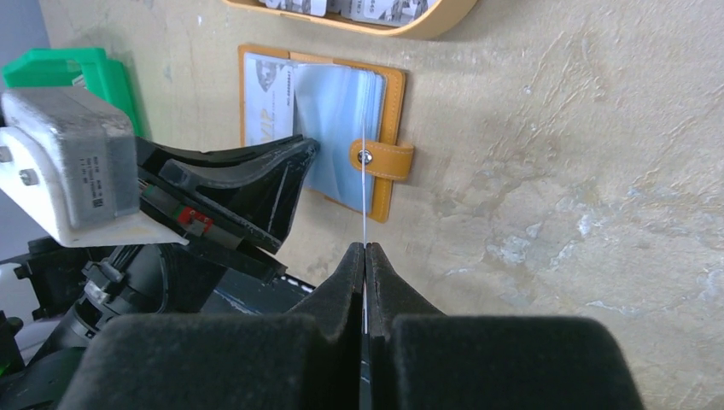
Quick check: how far is the surface at 604,25 from the surface at 354,119, in centimeters? Digits only. -> 14.2
What's the distance to the surface at 354,119 from the camera position, in centimeters? Digits only. -> 24.3
When you look at this photo, can you tell me which of the two, the surface at 605,315 or the surface at 1,195, is positioned farther away from the camera that took it? -> surface at 1,195
What's the range from the camera to the surface at 341,21, in centimeters? Digits only. -> 21.2
How far would I have to move to get from the surface at 605,315 to the surface at 656,97 in a straight line, in centimeters? Digits only. -> 11.1
Along the viewing direction, how far away is the surface at 656,97, in centimeters? Digits only. -> 15.9
